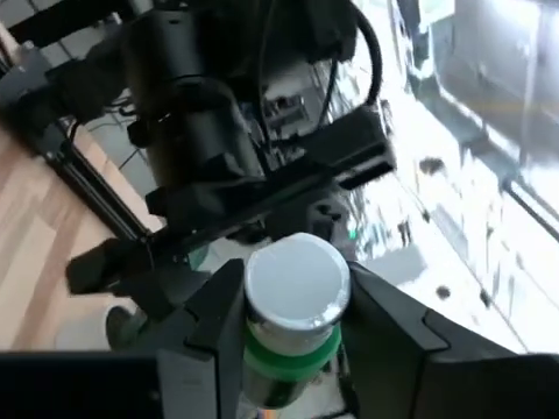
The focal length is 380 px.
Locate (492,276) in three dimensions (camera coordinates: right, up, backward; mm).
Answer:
(2195, -695, -4024)

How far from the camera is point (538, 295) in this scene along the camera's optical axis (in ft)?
11.920

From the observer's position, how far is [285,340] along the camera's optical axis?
90mm

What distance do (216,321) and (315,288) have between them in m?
0.029

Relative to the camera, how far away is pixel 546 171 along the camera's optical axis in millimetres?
3272

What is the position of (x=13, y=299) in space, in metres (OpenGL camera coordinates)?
(-0.337, -0.114, -0.455)

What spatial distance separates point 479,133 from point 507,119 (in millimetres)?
322

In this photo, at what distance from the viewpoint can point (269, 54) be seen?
218 millimetres

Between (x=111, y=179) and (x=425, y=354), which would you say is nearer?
(x=425, y=354)

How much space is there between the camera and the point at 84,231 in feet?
2.153

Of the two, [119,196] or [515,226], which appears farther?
[515,226]

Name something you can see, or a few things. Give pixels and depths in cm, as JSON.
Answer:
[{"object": "green white-capped bottle", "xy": [291, 305], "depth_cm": 8.6}]

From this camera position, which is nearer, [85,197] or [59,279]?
[59,279]

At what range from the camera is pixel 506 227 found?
147.24 inches

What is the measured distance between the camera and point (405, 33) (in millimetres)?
3916

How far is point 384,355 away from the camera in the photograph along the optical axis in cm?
7.2

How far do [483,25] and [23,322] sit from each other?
156.59 inches

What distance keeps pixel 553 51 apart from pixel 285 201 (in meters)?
3.586
